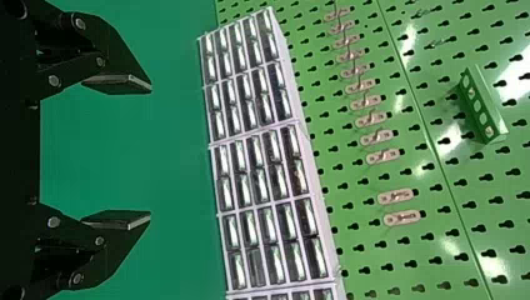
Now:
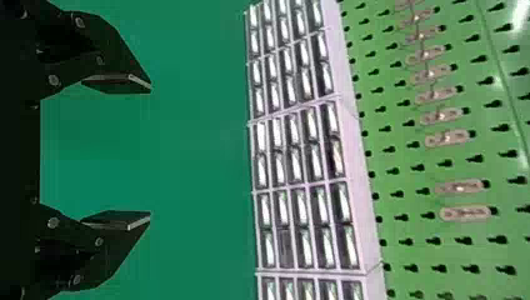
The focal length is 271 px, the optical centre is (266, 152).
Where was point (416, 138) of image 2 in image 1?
[360, 156]
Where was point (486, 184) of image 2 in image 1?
[416, 192]
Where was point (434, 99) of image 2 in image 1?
[371, 123]
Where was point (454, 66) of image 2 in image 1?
[383, 97]
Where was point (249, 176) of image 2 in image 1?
[213, 199]
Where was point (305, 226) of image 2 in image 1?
[274, 243]
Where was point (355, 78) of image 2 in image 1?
[304, 103]
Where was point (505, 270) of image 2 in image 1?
[435, 261]
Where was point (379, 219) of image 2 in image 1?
[334, 230]
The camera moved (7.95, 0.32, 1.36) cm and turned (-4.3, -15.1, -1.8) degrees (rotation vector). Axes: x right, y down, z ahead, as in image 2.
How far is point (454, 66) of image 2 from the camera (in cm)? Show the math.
Match in image 1: (383, 97)
Lens distortion: small
Without the rotation = (383, 97) rotated by (4.3, 15.1, 1.8) degrees = (487, 69)
Parallax in x = 487 − 454 = 33 px
Pixels from centre = 487 − 266 = 221 px
Depth = (focal length × move right − pixels from centre × move ahead) / parallax = (271 × 7.95 − 221 × 1.36) / 33 = (2154.45 − 300.56) / 33 = 1853.89 / 33 = 56.2 cm
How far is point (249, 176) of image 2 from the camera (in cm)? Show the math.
Match in image 1: (213, 199)
Lens distortion: small
Without the rotation = (213, 199) rotated by (4.3, 15.1, 1.8) degrees = (284, 177)
Parallax in x = 284 − 249 = 35 px
Pixels from centre = 284 − 266 = 18 px
Depth = (focal length × move right − pixels from centre × move ahead) / parallax = (271 × 7.95 − 18 × 1.36) / 35 = (2154.45 − 24.48) / 35 = 2129.97 / 35 = 60.9 cm
